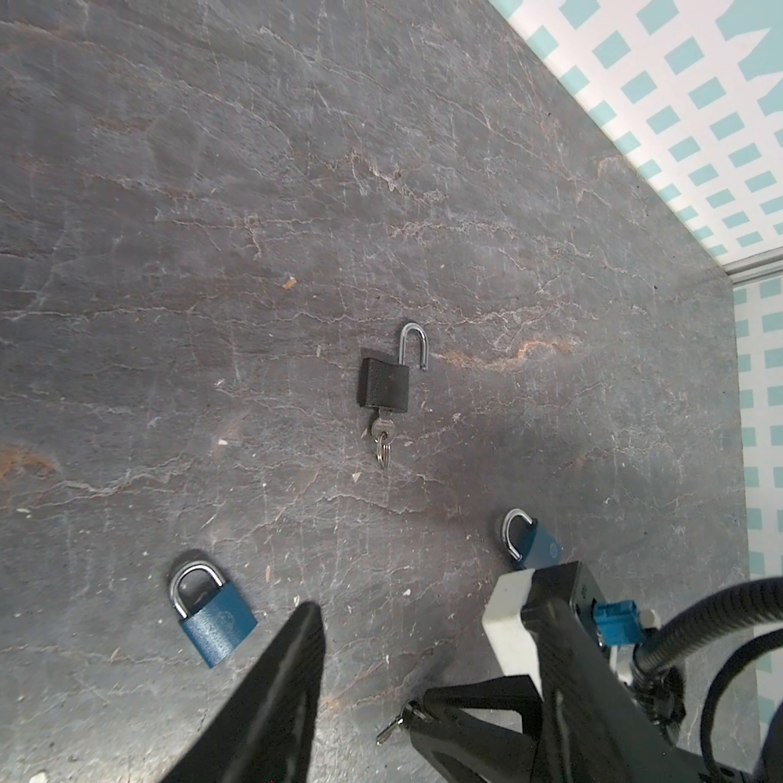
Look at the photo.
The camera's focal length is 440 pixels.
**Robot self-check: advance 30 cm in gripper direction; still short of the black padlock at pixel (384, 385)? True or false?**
false

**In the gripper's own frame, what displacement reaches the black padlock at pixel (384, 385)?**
The TCP reaches the black padlock at pixel (384, 385) after a tool-frame translation of 2.3 cm left, 3.6 cm down and 17.7 cm forward.

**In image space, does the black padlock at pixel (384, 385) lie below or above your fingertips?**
In the picture, the black padlock at pixel (384, 385) is above the fingertips.

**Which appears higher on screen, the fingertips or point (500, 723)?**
The fingertips are higher in the photo.

